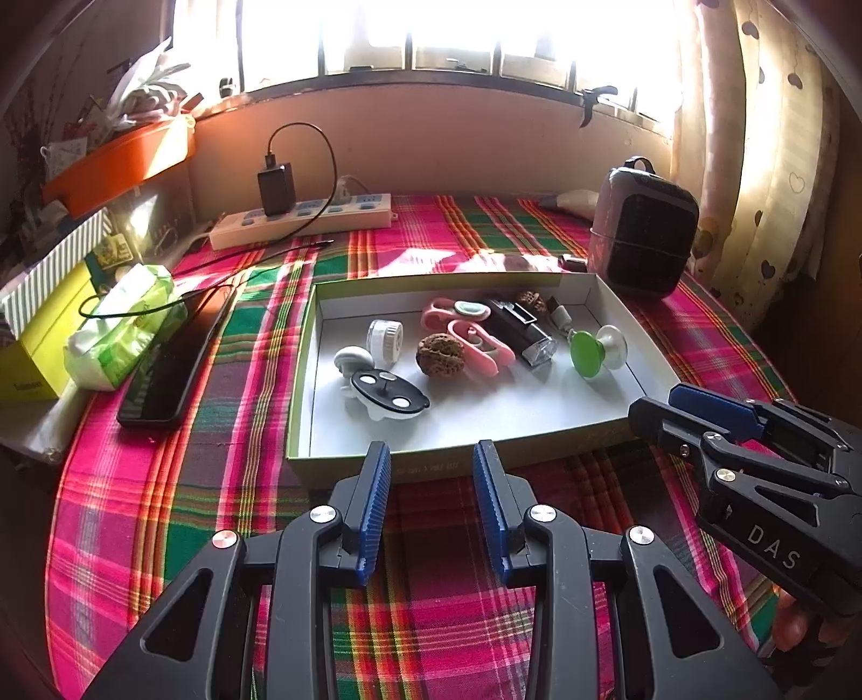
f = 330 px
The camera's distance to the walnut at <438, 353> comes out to 199 mm.
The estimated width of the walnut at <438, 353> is 30 mm.
